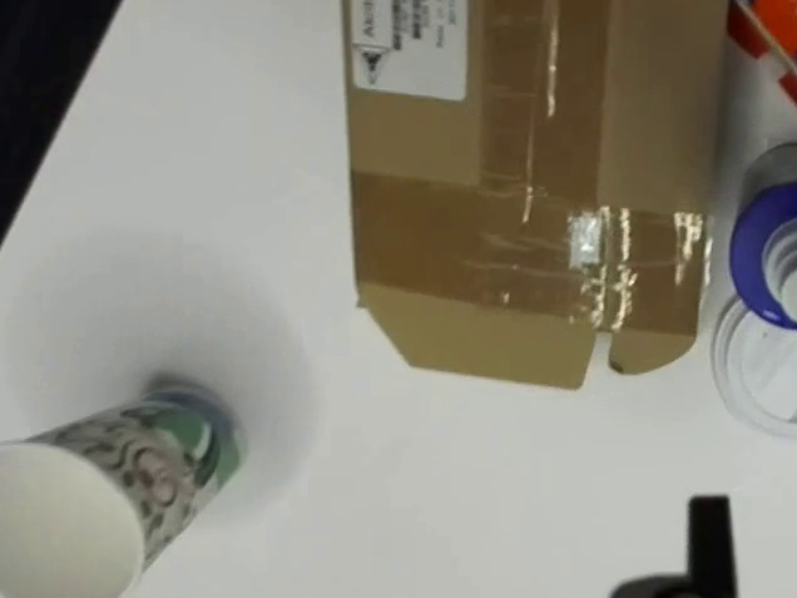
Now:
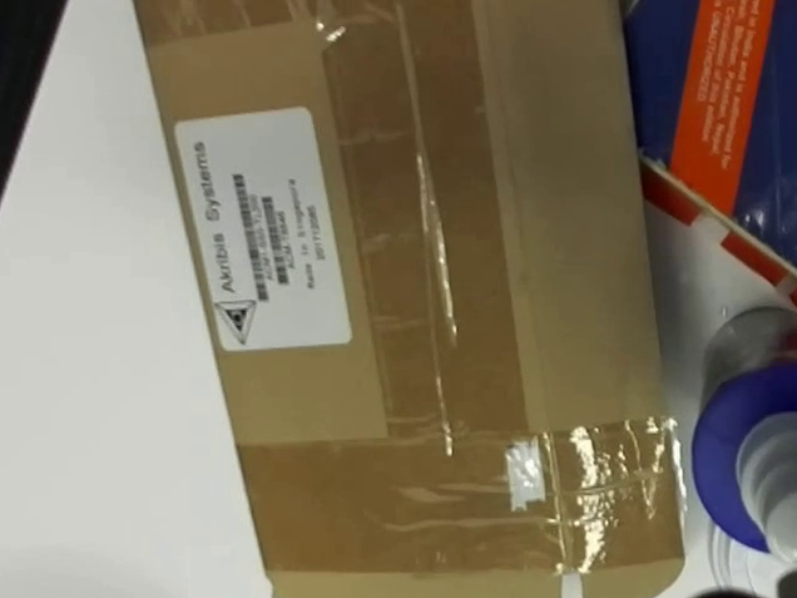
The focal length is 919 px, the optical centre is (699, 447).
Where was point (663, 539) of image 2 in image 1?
[682, 317]
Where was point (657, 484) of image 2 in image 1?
[685, 271]
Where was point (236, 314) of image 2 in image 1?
[371, 56]
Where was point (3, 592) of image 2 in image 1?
[115, 261]
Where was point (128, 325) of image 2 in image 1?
[260, 48]
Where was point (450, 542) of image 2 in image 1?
[514, 284]
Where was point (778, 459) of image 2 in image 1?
out of view
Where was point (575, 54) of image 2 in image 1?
out of view
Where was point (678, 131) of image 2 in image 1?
out of view
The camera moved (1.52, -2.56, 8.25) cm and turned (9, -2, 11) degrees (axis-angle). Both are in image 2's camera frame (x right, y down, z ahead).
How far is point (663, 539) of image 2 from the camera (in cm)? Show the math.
In image 1: (682, 317)
Lens distortion: small
With the camera's turn undone = (682, 317) rotated by (-9, 2, -11) degrees = (703, 464)
Parallax in y = 464 - 539 = -75 px
Pixels from centre = 464 - 447 = 17 px
Depth = (focal length · move down - pixels from centre · move ahead) / parallax = (919 · (-2.56) - 17 · 8.25) / (-75) = (-2352.64 - 140.25) / (-75) = -2492.89 / (-75) = 33.2 cm
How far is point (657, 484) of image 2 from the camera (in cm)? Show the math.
In image 1: (685, 271)
Lens distortion: small
With the camera's turn undone = (685, 271) rotated by (-9, 2, -11) degrees = (698, 419)
Parallax in y = 419 - 484 = -65 px
Pixels from centre = 419 - 447 = -28 px
Depth = (focal length · move down - pixels from centre · move ahead) / parallax = (919 · (-2.56) - (-28) · 8.25) / (-65) = (-2352.64 - (-231)) / (-65) = -2121.64 / (-65) = 32.6 cm
